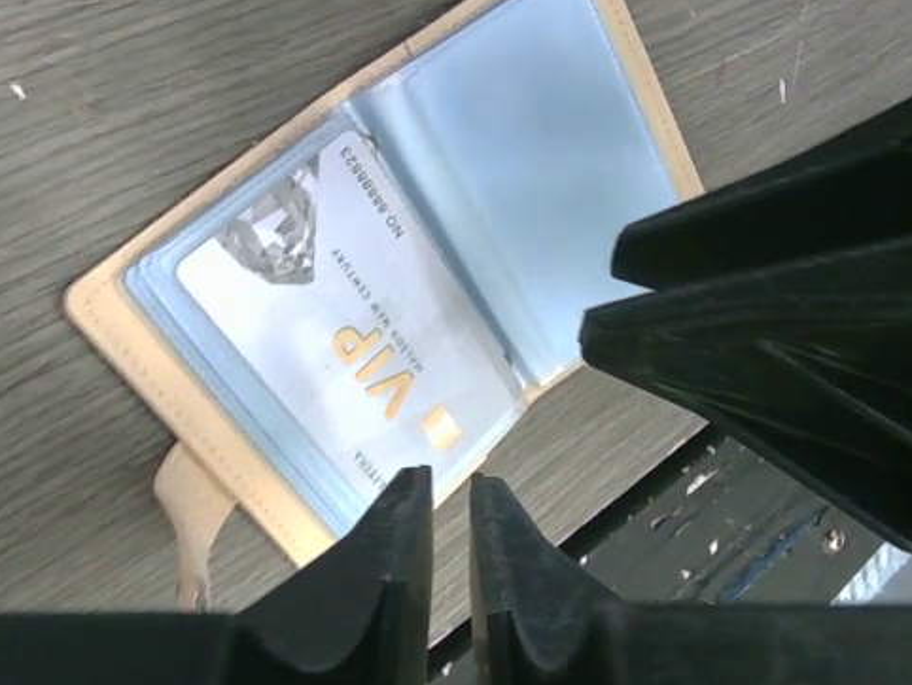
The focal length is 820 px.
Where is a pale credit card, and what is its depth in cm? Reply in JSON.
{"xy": [335, 301], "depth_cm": 19.8}
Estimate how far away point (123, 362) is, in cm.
17.7
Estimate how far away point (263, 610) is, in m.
0.084
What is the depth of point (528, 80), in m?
0.222
